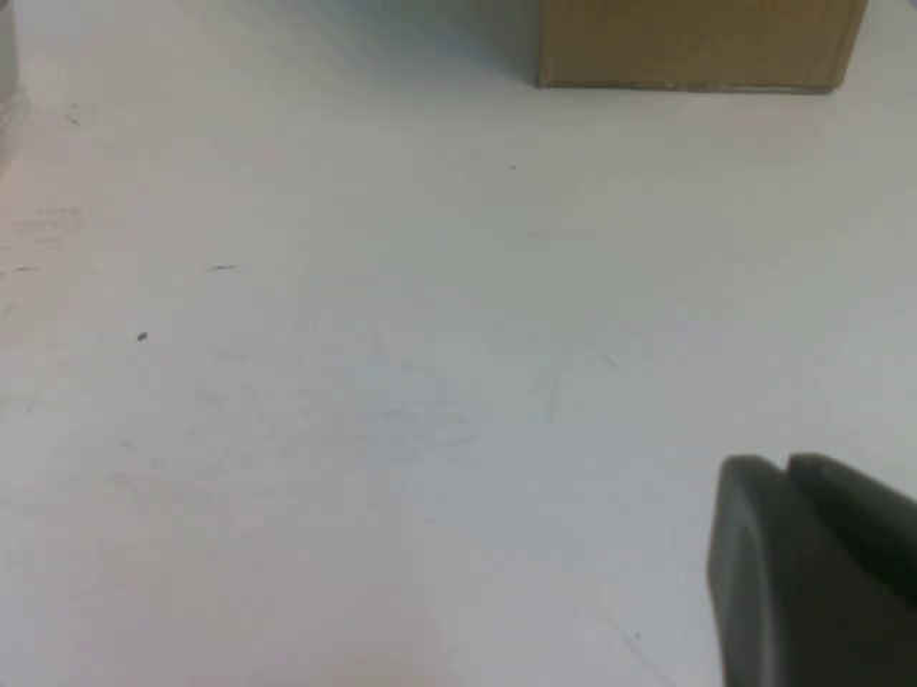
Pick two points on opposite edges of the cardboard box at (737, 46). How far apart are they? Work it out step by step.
Physical size ≈ 15.4 cm
Opposite edges: (539, 46), (853, 46)
Size in the image = 853 − 539 = 314 px
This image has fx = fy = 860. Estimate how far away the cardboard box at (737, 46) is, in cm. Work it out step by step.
Depth = focal length × physical size ÷ size in the image = 860 × 15.4 ÷ 314 = 42.2 cm
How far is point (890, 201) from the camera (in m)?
0.380
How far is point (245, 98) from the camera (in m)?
0.460
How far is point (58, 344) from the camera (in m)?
0.338
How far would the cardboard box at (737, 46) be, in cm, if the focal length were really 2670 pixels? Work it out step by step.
Depth = focal length × physical size ÷ size in the image = 2670 × 15.4 ÷ 314 = 130.9 cm
